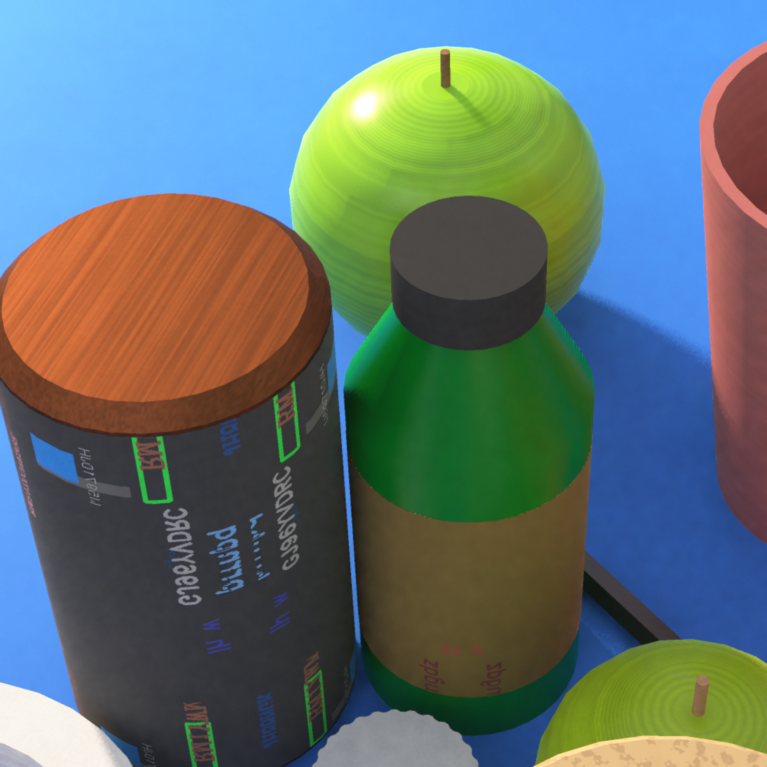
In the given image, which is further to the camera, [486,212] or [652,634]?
[652,634]

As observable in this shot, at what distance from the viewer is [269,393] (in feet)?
1.134

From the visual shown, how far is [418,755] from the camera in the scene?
0.408 m

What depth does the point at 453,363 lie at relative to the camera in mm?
364

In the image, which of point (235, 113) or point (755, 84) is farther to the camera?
point (235, 113)

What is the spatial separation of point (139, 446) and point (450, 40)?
1.027 feet

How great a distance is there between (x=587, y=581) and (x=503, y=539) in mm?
77

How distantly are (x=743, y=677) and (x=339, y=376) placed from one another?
0.174 m

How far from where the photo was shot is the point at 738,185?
44.5 centimetres

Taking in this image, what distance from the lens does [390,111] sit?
474 mm

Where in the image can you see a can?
(185, 475)

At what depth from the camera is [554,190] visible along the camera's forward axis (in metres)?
0.473

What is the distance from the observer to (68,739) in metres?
0.407

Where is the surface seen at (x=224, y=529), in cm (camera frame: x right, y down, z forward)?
(-3.0, 2.8, 36.2)

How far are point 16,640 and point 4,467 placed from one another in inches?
2.24

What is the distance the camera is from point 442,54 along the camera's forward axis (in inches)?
18.51

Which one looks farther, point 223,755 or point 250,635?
point 223,755

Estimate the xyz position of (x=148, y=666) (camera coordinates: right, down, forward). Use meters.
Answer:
(-0.048, 0.058, 0.391)
